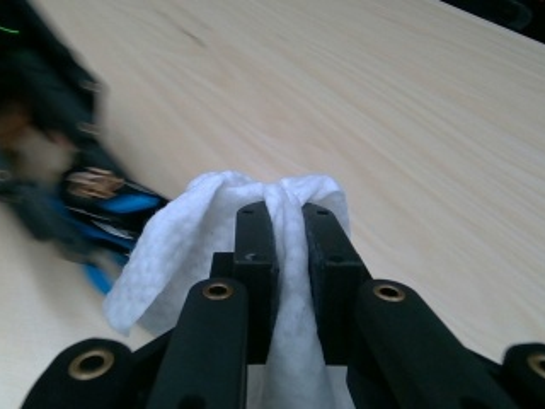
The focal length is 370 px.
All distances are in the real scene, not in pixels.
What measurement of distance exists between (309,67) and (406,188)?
0.524ft

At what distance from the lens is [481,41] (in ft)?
1.395

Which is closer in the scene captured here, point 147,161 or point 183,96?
point 147,161

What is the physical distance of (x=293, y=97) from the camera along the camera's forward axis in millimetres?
311

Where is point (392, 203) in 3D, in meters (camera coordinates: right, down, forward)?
(0.076, -0.001, 0.243)

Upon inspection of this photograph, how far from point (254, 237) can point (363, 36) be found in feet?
1.264

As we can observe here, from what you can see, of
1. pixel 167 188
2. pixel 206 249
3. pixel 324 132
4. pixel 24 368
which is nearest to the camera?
pixel 206 249

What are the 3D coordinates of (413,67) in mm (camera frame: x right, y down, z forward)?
(136, -133, 369)

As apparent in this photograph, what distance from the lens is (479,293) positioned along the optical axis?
0.205 meters

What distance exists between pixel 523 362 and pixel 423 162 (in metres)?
0.235

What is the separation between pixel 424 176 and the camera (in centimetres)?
26.4

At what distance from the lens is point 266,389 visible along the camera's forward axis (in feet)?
0.251

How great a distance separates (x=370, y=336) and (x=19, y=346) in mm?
165

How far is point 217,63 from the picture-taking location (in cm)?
33.6

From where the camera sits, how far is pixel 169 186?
0.752ft

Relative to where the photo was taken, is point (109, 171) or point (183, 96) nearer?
point (109, 171)

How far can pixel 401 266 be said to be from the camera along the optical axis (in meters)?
0.211
